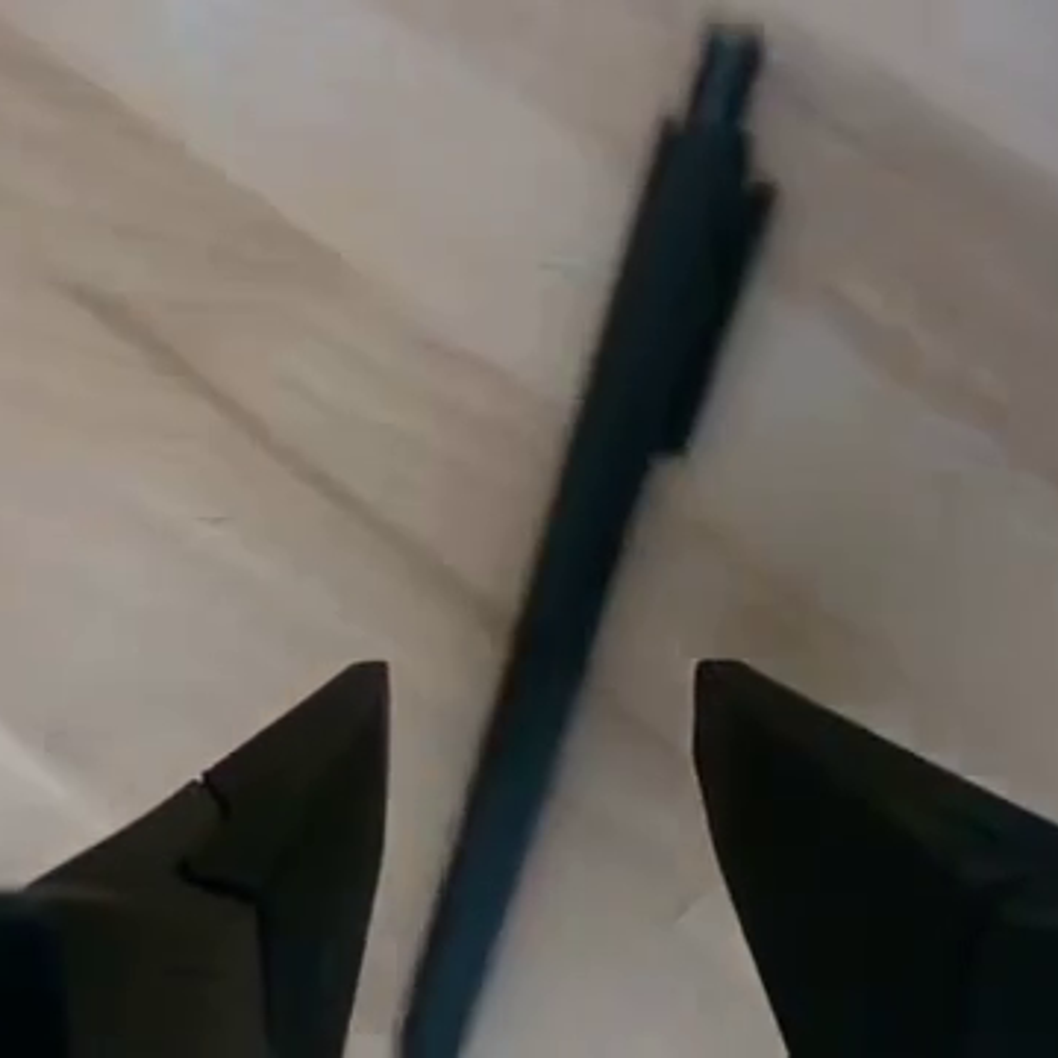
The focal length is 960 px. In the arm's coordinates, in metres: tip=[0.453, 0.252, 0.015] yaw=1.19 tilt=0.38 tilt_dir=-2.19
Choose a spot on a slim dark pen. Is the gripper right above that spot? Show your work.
Slim dark pen: at (606, 468)
Going straight down, the gripper lands at: (557, 670)
Gap right in the image: about 0.004 m
Gap up in the image: about 0.025 m
Image right, in the arm's axes = (cos(yaw), sin(yaw)) = (cos(1.19), sin(1.19)) = (0.372, 0.928)
Image up, in the arm's axes = (-sin(yaw), cos(yaw)) = (-0.928, 0.372)
Move = gap right * image right + gap up * image up = 0.004 * (0.372, 0.928) + 0.025 * (-0.928, 0.372) = (-0.022, 0.013) m
New position = tip + move = (0.453, 0.252) + (-0.022, 0.013) = (0.431, 0.265) m
Distance to move = sqrt((-0.022)^2 + 0.013^2) = 0.026 m
Lined up (within 0.02 m)? 0.026 >= 0.02, so no
